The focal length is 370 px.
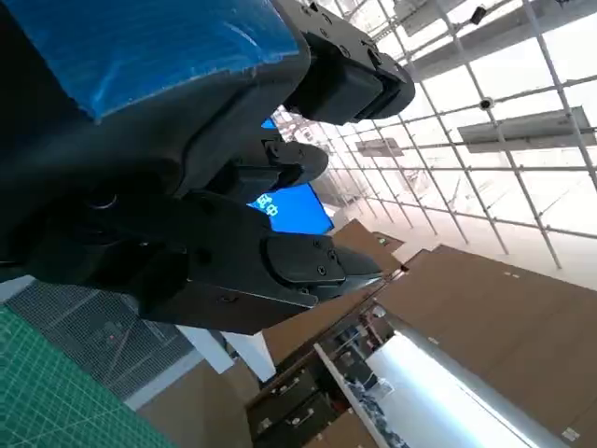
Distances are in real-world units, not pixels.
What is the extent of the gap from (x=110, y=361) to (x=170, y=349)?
18.6 centimetres

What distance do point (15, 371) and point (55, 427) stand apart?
0.058 meters

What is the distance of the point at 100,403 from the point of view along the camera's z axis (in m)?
0.360

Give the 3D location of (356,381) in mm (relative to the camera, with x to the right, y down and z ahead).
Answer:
(416, 1082, 2549)

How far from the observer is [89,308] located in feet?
3.724

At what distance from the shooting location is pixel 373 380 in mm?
2540

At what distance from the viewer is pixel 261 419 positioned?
2.328 metres

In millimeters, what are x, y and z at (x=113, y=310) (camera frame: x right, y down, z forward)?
(-581, 265, 1148)

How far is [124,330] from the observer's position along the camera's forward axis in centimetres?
115.0

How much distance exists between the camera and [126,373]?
3.742ft

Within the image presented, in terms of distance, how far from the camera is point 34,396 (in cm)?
30.0

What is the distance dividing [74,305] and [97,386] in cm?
89.6

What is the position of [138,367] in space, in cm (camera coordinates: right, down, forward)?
(-50.0, 44.4, 114.5)

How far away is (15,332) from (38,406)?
7.7 centimetres

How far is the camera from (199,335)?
0.955m

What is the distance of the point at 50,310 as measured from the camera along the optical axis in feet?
3.644
